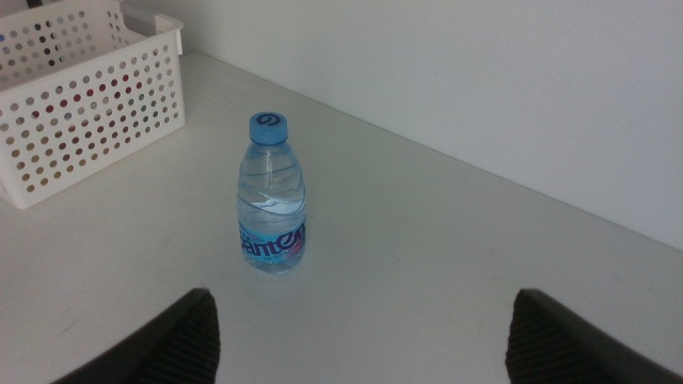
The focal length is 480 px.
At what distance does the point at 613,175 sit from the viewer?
0.543 metres

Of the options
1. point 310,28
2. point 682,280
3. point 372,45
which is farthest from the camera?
point 310,28

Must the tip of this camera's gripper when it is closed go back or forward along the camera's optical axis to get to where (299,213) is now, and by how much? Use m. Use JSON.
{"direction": "forward", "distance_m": 0.327}

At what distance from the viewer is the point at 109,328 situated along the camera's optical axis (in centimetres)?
42.7

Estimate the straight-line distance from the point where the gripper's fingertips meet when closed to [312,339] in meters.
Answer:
0.327

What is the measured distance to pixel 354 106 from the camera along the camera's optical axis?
71.5 centimetres

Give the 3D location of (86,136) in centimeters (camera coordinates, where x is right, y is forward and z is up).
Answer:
(-28.6, 54.5, 6.2)

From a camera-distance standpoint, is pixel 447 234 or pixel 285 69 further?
pixel 285 69

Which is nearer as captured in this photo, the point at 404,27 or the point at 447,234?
the point at 447,234

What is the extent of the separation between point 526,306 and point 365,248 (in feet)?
1.349

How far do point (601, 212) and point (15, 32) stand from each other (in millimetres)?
744

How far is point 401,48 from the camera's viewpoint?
2.009 feet

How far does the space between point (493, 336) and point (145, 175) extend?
43.5 cm

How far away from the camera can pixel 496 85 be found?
1.850 ft

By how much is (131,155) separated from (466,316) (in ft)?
1.489

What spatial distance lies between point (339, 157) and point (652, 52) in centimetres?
36.0

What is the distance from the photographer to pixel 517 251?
0.522 m

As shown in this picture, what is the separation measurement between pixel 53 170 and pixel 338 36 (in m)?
0.386

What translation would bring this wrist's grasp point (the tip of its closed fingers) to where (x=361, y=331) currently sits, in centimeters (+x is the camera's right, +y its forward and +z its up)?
(1.1, 31.8, -9.5)

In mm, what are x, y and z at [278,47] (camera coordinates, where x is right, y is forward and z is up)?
(-98, 743, 221)

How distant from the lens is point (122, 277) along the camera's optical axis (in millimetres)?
471

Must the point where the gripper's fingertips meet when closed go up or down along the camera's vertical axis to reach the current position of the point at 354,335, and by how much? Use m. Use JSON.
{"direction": "down", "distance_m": 0.098}

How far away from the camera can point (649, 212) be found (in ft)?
1.780

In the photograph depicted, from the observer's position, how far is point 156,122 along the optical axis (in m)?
0.630

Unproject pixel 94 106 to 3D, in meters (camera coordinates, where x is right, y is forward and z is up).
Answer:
(-0.273, 0.536, 0.094)

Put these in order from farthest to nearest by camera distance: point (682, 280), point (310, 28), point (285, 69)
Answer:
point (285, 69), point (310, 28), point (682, 280)

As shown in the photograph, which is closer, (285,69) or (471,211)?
(471,211)
